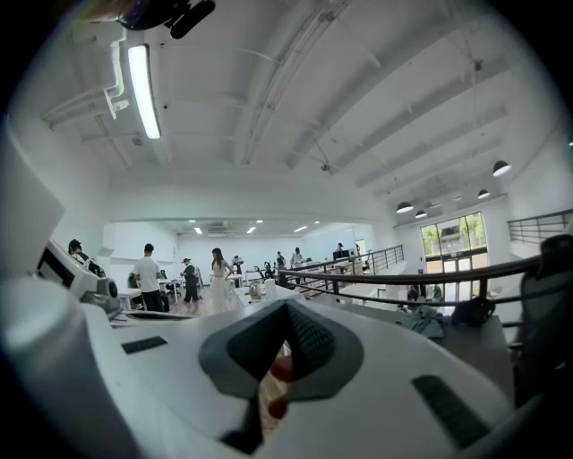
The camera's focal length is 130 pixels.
Figure out the depth difference between pixel [272, 170] and the closer pixel [309, 125] Answer: About 3.0 feet.
Which has more distance from the camera: pixel [255, 187] or pixel [317, 206]? Answer: Pixel [317, 206].
Tell me: pixel [303, 150] or pixel [200, 192], which is nearer the camera? Answer: Pixel [200, 192].
Find the depth of pixel [391, 156]. Answer: About 10.3 feet.
Work out how far pixel [272, 170] is from pixel [200, 192]. Answer: About 5.6 feet.
How far is pixel [317, 206] from pixel [303, 150]? Answer: About 5.0 feet.
